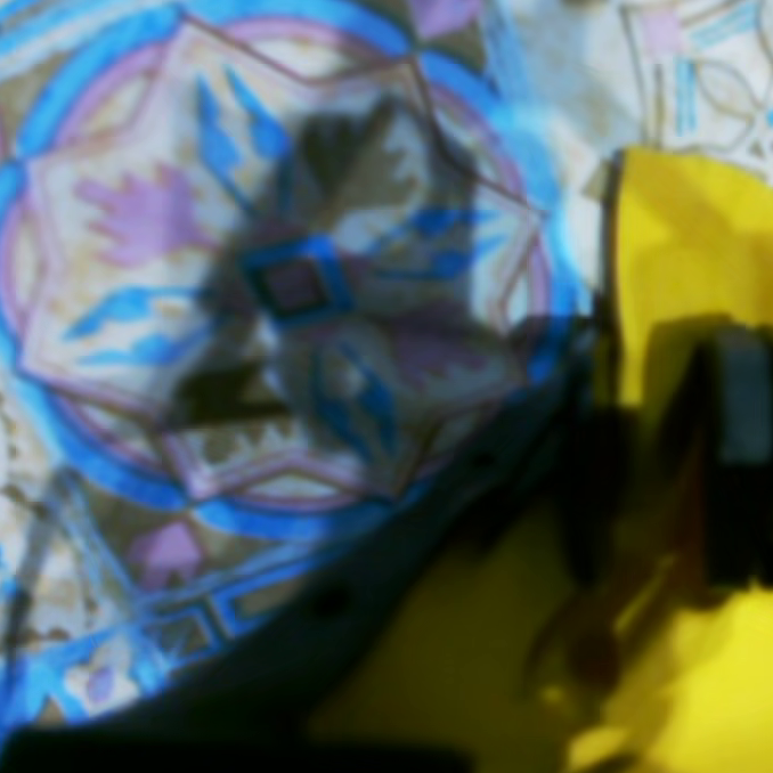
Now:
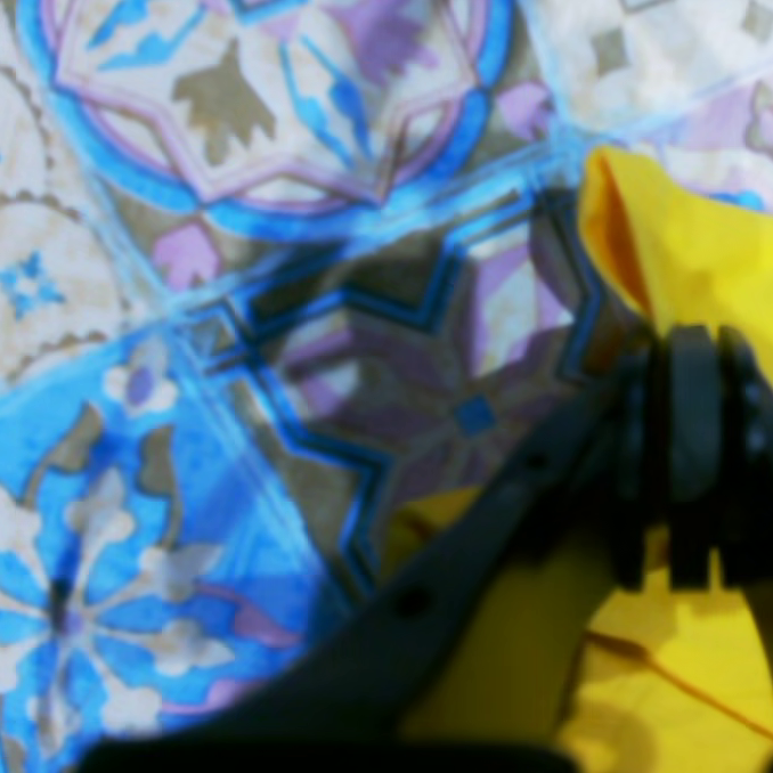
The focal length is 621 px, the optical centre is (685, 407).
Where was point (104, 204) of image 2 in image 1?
[75, 501]
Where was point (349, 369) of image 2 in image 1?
hidden
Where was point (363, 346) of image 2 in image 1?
hidden
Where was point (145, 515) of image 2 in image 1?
out of view
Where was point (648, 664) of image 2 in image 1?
out of view
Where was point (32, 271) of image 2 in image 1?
out of view
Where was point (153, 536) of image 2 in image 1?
out of view
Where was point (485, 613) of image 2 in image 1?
on the gripper
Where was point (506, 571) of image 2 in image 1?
on the gripper
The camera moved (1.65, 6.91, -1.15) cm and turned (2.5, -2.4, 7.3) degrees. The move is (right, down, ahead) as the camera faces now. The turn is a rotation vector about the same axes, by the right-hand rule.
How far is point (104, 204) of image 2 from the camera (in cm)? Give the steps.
Same point in image 1: (75, 501)
Lens distortion: too large to triangulate
Depth ~ 11.3 cm
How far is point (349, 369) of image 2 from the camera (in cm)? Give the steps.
Same point in image 1: hidden, so can't triangulate
Depth ~ 12.7 cm
